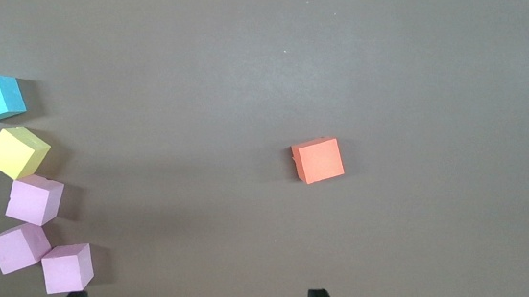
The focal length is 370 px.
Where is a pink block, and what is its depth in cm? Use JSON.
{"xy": [20, 247], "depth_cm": 59.1}
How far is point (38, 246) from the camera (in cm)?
61.7
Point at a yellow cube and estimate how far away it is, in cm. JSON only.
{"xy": [17, 151], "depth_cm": 57.4}
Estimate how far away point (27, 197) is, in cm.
58.5
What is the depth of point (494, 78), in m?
0.618
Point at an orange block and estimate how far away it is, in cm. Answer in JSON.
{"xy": [316, 156], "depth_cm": 57.5}
